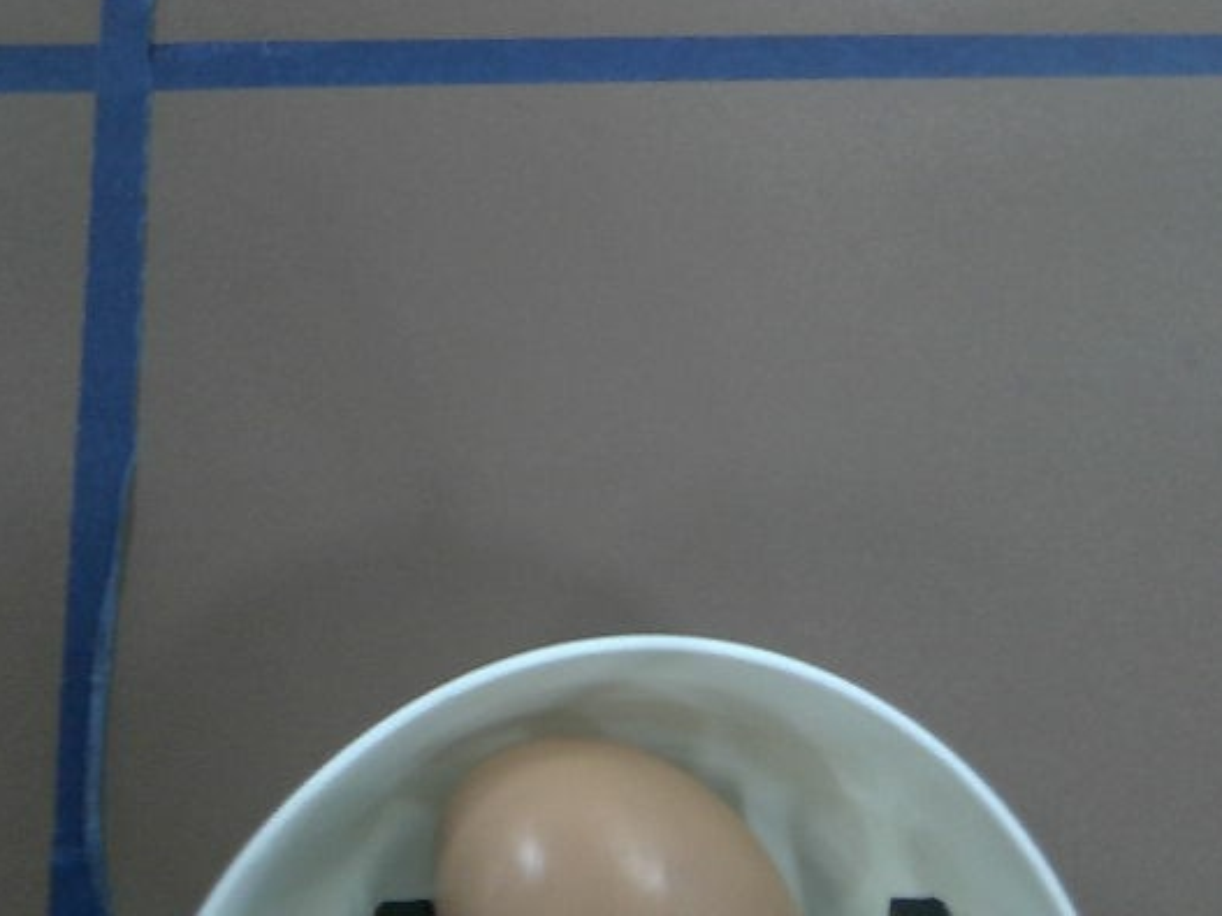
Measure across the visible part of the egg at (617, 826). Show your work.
Actual size ≈ 4.6 cm
Edges: (441, 826), (745, 826)
Size in the image = 745 − 441 = 304 px
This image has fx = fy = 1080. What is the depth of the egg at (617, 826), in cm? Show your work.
Distance from the camera = focal length × actual size ÷ size in the image = 1080 × 4.6 ÷ 304 = 16.3 cm
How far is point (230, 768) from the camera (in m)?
0.174
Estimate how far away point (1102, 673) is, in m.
0.194
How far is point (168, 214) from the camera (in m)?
0.198
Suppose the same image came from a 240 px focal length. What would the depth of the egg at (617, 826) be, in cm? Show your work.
Distance from the camera = focal length × actual size ÷ size in the image = 240 × 4.6 ÷ 304 = 3.6 cm
